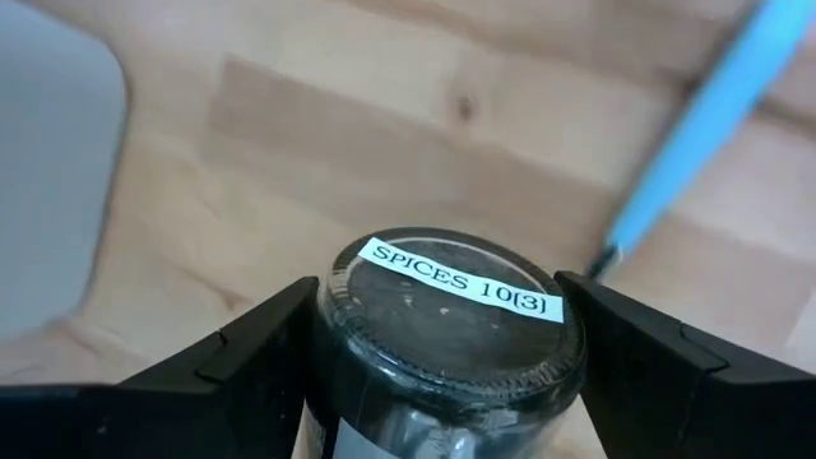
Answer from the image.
Pushing the blue spoon at column 695, row 134 rightward: does that bring it nearer the image centre?
no

If the spice jar at column 446, row 325 and the blue spoon at column 695, row 134 were swept leftward together in the camera's view, which of the spice jar at column 446, row 325 or the blue spoon at column 695, row 134 would be at the back, liable to be bumped from behind?
the blue spoon

